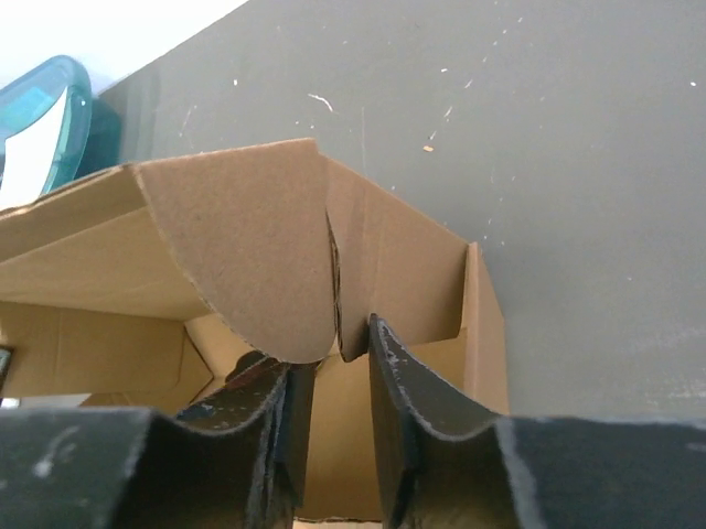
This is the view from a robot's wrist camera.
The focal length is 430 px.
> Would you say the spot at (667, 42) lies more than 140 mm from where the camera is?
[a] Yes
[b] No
[a]
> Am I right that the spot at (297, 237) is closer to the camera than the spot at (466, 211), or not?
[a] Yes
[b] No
[a]
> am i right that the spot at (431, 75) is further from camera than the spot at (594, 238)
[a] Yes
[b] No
[a]
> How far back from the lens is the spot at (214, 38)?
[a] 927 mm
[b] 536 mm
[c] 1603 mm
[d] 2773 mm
[b]
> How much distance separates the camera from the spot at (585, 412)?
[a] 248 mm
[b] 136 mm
[a]
